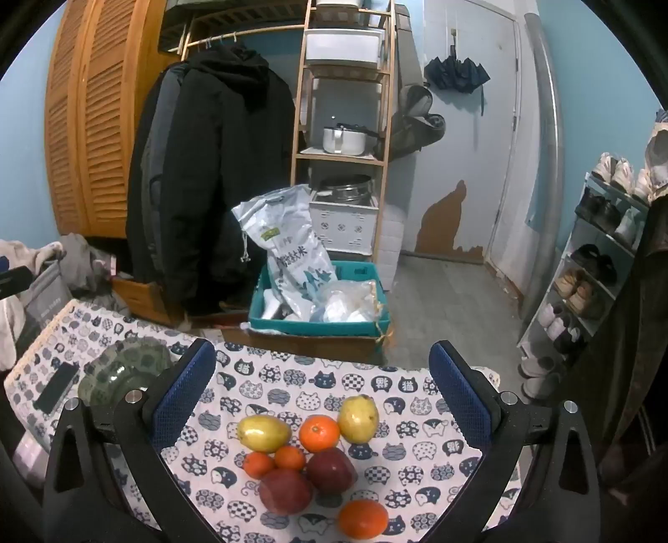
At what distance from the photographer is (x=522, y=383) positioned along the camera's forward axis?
2.587 ft

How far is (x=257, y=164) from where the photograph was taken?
0.682 metres

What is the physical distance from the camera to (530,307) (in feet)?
3.571

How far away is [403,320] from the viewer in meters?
1.162

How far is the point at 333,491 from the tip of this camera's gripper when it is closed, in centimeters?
27.9

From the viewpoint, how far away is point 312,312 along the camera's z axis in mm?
666

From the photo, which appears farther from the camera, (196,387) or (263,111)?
(263,111)

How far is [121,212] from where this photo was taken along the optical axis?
714mm

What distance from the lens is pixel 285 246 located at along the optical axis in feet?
2.209

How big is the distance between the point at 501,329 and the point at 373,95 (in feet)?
4.202

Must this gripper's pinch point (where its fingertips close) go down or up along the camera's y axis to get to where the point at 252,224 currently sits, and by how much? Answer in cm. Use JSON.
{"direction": "up", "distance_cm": 14.7}

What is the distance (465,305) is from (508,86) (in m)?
1.479

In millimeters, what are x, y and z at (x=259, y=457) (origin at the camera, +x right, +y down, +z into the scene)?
(-88, 262, 284)

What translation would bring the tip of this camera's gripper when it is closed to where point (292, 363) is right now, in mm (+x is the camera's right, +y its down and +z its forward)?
(-57, 137, 329)

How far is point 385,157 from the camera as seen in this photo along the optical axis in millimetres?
726

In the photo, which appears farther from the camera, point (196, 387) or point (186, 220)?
point (186, 220)

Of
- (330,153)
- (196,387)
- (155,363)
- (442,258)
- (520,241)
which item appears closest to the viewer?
(196,387)

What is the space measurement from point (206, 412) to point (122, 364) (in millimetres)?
255

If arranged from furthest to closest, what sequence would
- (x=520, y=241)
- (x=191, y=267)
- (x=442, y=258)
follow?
(x=442, y=258)
(x=520, y=241)
(x=191, y=267)

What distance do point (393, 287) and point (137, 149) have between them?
53.06 inches

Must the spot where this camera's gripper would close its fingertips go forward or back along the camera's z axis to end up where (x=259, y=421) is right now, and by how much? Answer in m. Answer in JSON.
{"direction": "forward", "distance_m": 0.187}

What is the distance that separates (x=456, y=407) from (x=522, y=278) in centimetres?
176.4

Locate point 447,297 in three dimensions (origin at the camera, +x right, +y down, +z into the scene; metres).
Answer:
(0.707, 0.153, 1.335)

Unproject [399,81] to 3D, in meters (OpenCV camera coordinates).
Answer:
(0.257, -0.631, 0.664)

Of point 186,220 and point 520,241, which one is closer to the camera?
point 186,220

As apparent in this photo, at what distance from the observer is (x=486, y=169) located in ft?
4.445

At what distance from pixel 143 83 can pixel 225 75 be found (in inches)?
11.96
